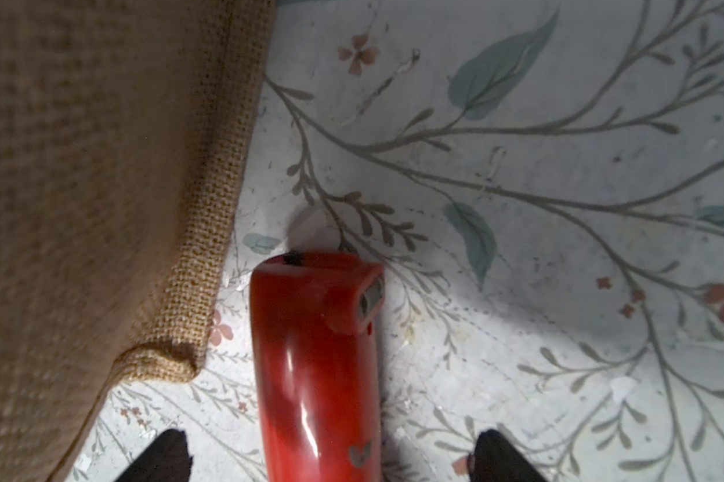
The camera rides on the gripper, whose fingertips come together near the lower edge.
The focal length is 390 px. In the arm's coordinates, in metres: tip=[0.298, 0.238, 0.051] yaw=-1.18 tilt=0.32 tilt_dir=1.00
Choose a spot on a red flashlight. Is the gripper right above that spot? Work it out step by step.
Red flashlight: pixel (314, 400)
Going straight down, the gripper lands at: (342, 432)
Error right in the image: about -0.007 m
Error up in the image: about 0.008 m
Image right, in the arm's axes = (cos(yaw), sin(yaw)) = (cos(-1.18), sin(-1.18)) = (0.381, -0.925)
Image up, in the arm's axes = (-sin(yaw), cos(yaw)) = (0.925, 0.381)
Move = error right * image right + error up * image up = -0.007 * (0.381, -0.925) + 0.008 * (0.925, 0.381) = (0.005, 0.010) m
New position = tip + move = (0.298, 0.238) + (0.005, 0.010) = (0.303, 0.248) m
Distance to move = sqrt(0.005^2 + 0.010^2) = 0.011 m
Lined up (within 0.02 m)? 0.011 < 0.02, so yes
